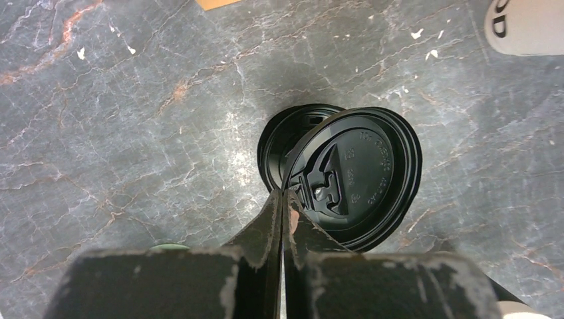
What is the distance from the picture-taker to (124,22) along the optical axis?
263 mm

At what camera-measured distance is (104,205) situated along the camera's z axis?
0.997 feet

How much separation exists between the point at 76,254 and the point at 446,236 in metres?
0.41

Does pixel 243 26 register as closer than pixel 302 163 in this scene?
No

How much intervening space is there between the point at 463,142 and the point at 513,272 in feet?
0.57

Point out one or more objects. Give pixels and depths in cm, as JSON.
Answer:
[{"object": "lid", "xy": [359, 177], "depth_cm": 17.7}]

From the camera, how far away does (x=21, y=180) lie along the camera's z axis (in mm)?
296

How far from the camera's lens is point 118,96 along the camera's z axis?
27.8 centimetres

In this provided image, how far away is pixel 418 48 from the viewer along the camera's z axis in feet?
0.89

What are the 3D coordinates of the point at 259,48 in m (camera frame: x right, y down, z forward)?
(-0.025, -0.105, 0.269)

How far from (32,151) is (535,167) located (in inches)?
20.52

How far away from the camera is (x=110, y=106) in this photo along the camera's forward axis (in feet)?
0.92

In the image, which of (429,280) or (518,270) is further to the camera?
(518,270)

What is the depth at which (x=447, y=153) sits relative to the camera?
296 millimetres

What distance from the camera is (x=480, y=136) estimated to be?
0.957ft

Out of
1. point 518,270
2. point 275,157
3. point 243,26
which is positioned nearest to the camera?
point 275,157

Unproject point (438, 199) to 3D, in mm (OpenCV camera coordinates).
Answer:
(163, 41, 307)

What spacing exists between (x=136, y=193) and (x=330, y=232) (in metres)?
0.22
